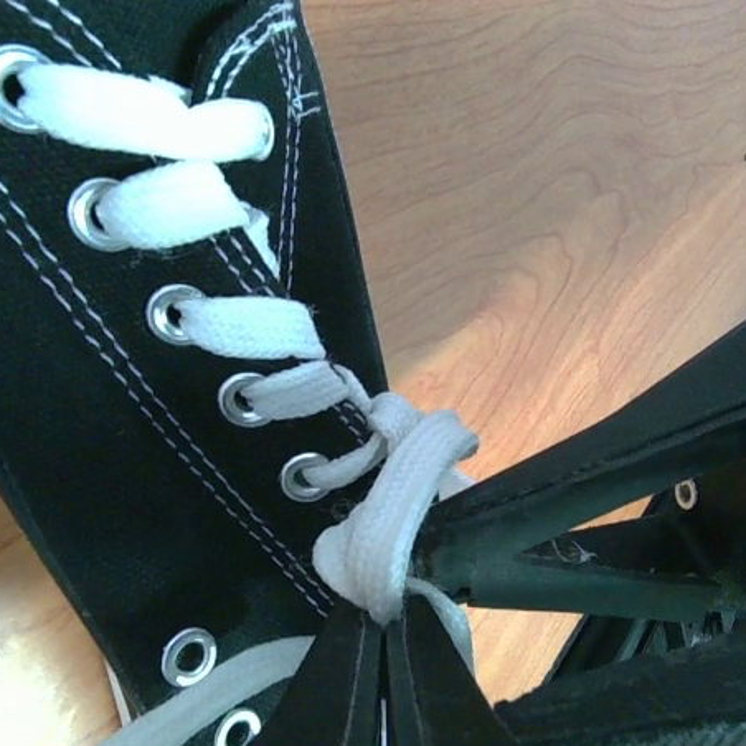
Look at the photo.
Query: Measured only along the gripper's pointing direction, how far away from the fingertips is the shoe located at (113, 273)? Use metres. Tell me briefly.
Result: Something like 0.015 metres.
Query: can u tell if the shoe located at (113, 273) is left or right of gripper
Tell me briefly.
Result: left
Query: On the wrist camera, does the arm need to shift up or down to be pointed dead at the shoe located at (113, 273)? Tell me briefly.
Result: It's up.
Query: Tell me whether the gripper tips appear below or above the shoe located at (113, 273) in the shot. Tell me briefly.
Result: In the shot, the gripper tips are below the shoe located at (113, 273).
